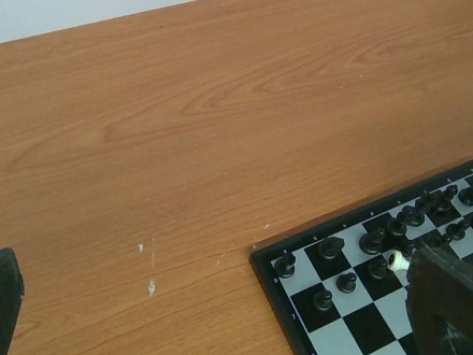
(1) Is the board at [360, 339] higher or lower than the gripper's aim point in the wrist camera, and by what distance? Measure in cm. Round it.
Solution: down: 22
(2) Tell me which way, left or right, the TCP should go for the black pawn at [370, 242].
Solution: right
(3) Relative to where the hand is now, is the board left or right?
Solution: right
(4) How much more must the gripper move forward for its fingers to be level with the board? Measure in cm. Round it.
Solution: 16
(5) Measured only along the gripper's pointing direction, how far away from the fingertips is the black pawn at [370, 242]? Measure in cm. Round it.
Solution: 22
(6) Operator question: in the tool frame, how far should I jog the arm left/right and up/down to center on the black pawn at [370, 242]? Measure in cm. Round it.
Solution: right: 14, down: 18
